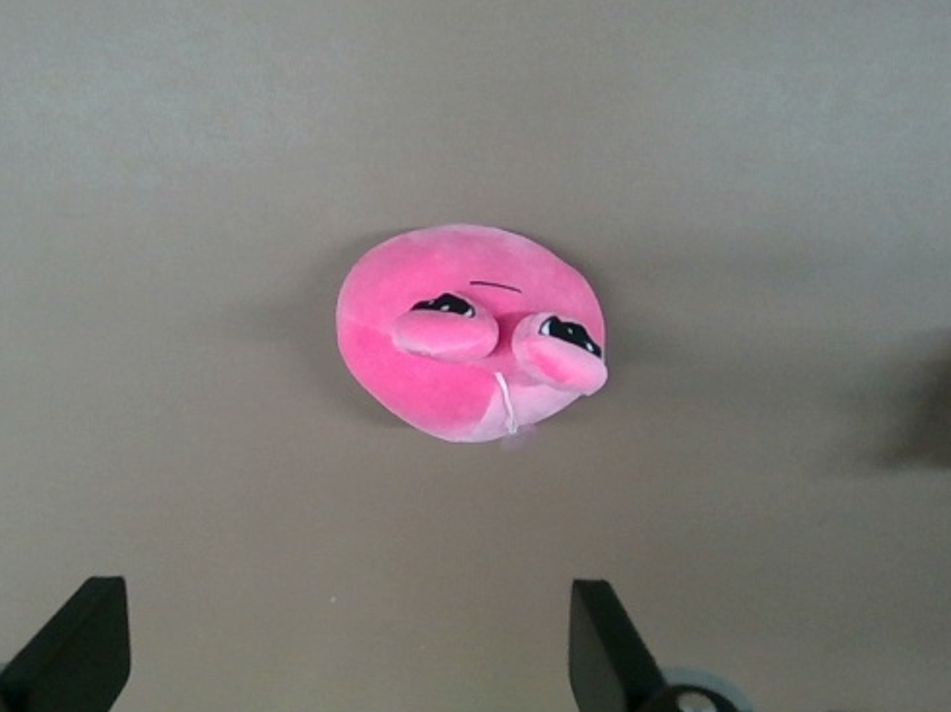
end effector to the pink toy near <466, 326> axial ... 27.0 centimeters
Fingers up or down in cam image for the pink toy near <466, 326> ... up
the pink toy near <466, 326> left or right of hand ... right
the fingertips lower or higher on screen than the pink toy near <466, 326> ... lower
